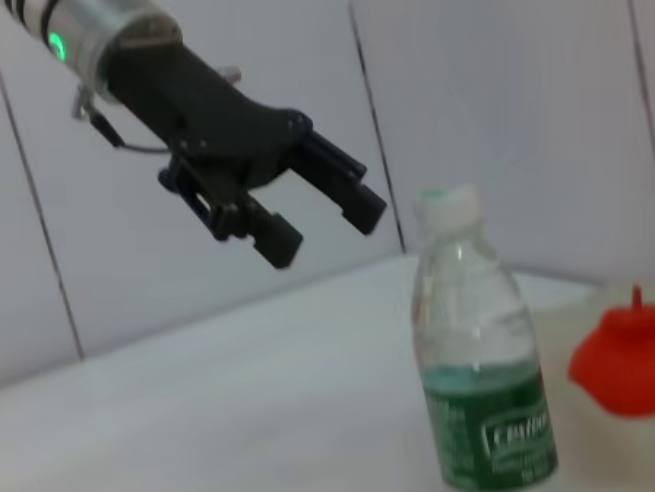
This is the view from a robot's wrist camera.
In this image, the depth of the bottle at (483, 399) is roughly 0.43m.
In this image, the depth of point (462, 381) is roughly 0.43m.
Point (95, 249) sits 0.94m from the camera.
The distance separating point (641, 161) and the bottle at (483, 399) is roughly 0.39m.
In the real scene, point (21, 416) and point (325, 412) are separated by 0.31m, point to point.
From the camera's viewpoint, the farther of point (550, 330) and point (516, 85) is point (516, 85).
